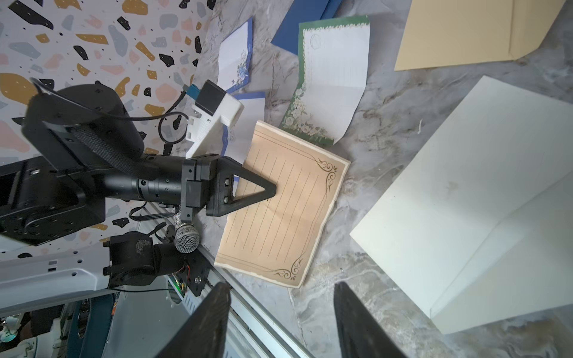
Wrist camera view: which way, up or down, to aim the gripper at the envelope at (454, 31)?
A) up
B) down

A)

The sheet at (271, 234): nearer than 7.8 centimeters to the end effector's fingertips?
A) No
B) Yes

A)

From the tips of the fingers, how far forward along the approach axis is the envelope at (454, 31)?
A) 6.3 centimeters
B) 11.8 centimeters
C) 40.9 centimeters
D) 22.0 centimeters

D)

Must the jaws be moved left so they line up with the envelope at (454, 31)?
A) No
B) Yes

A)

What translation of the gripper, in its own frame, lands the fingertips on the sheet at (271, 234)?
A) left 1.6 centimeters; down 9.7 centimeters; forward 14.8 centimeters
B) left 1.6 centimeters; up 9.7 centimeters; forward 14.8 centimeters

A)

